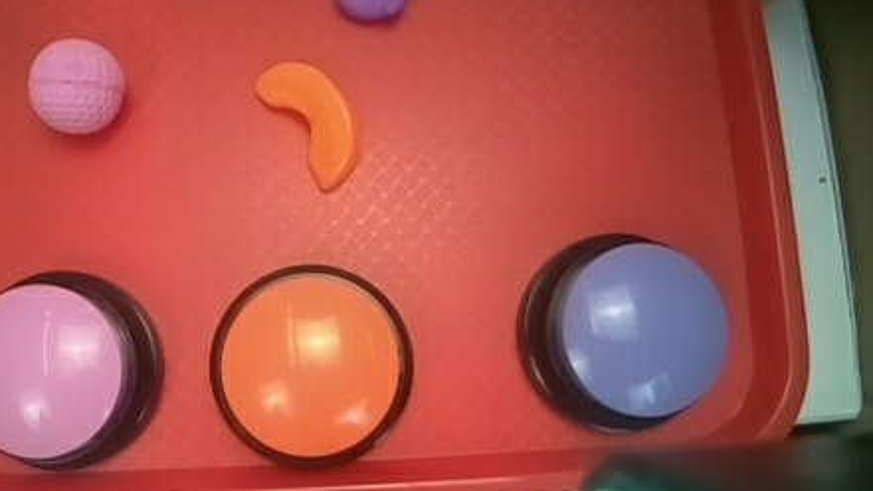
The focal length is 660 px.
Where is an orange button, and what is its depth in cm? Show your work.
Pixel: (311, 363)
Endpoints: (210, 364), (408, 364)
Size in the image = 408 - 210 = 198 px
Actual size: about 8.0 cm
Depth = focal length * actual size / size in the image = 660 * 8.0 / 198 = 26.7 cm
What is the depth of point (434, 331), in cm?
29.4
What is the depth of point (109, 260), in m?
0.30
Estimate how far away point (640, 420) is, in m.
0.27
